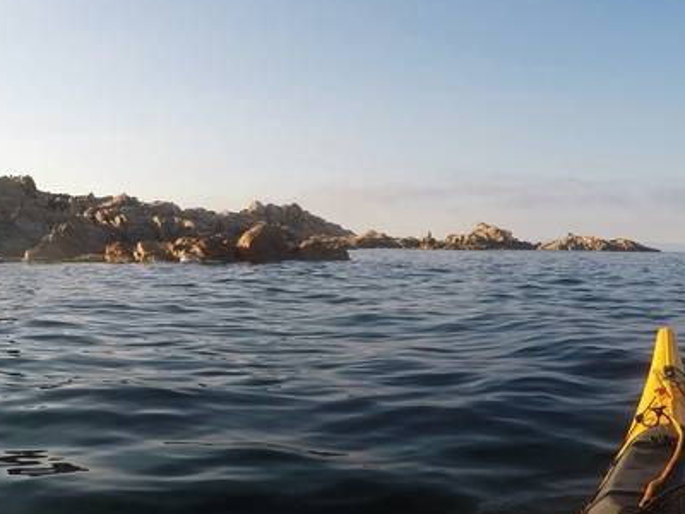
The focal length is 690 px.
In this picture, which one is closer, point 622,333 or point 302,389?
point 302,389

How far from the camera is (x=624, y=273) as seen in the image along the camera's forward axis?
1414 inches

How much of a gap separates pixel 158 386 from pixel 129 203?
47778 millimetres

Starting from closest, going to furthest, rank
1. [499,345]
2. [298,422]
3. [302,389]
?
[298,422]
[302,389]
[499,345]

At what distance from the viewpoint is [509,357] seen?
1035 centimetres

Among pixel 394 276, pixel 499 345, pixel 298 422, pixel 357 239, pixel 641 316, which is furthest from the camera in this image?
pixel 357 239

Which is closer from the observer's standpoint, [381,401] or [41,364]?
[381,401]

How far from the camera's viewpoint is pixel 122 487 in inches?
188

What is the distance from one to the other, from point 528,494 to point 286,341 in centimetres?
696

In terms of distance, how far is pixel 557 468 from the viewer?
552 cm

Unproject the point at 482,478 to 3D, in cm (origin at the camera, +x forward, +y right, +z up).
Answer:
(522, 107, -170)

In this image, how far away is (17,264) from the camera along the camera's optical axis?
1231 inches

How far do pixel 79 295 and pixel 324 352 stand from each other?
33.3ft

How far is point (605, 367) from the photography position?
9768 millimetres

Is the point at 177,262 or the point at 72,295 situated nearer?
the point at 72,295

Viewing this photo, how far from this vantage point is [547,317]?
15201mm

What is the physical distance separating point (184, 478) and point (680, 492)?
333 centimetres

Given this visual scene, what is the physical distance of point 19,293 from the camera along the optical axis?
60.5 ft

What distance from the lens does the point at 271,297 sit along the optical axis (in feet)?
61.4

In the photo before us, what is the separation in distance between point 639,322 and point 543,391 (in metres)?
7.70

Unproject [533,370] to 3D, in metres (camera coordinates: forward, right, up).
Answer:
(9.35, 2.57, -1.55)

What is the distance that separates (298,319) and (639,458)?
10.3 meters

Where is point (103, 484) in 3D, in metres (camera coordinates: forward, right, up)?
(4.83, -1.74, -1.65)
